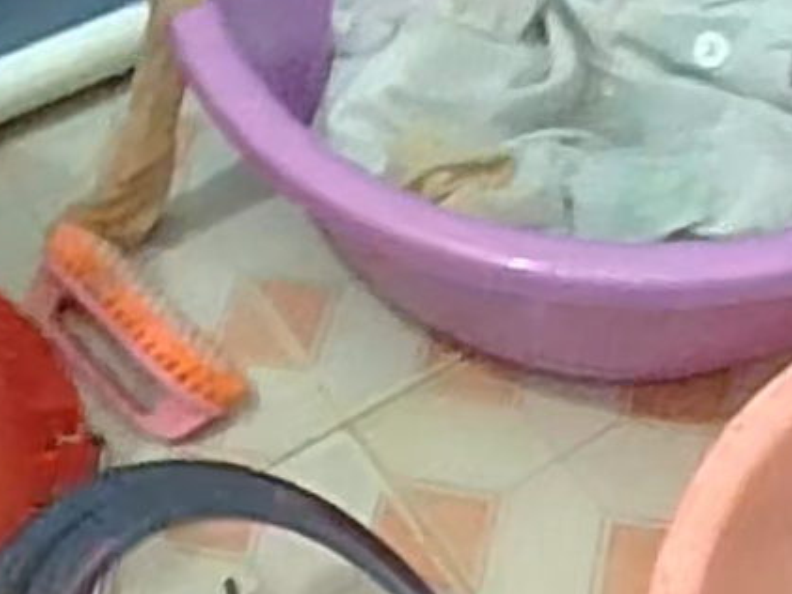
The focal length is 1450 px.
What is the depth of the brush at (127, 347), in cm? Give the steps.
Opposite edges: (47, 235), (231, 417)
True size across the view ~ 12.9 cm
Size in the image = sqrt((231 - 47)**2 + (417 - 235)**2) = 259 px
Distance from the camera = focal length * true size / size in the image = 1450 * 12.9 / 259 = 72.2 cm
